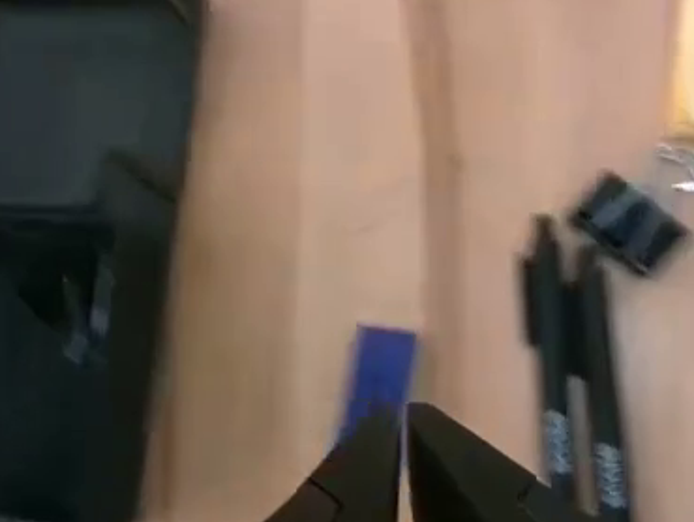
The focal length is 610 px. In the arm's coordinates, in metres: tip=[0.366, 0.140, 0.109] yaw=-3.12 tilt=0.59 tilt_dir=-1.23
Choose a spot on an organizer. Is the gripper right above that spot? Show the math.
Organizer: pixel (42, 280)
Spot straight below the gripper: (439, 442)
Gap right in the picture: about -0.138 m
Gap up in the picture: about 0.058 m
Picture right, in the arm's axes = (cos(yaw), sin(yaw)) = (cos(-3.12), sin(-3.12)) = (-1.000, -0.022)
Picture up, in the arm's axes = (-sin(yaw), cos(yaw)) = (0.022, -1.000)
Move = gap right * picture right + gap up * picture up = -0.138 * (-1.000, -0.022) + 0.058 * (0.022, -1.000) = (0.139, -0.055) m
Goal = tip + move = (0.366, 0.140) + (0.139, -0.055) = (0.505, 0.085) m
Length of the move = sqrt(0.139^2 + (-0.055)^2) = 0.149 m
Lined up (within 0.02 m)? 0.149 >= 0.02, so no
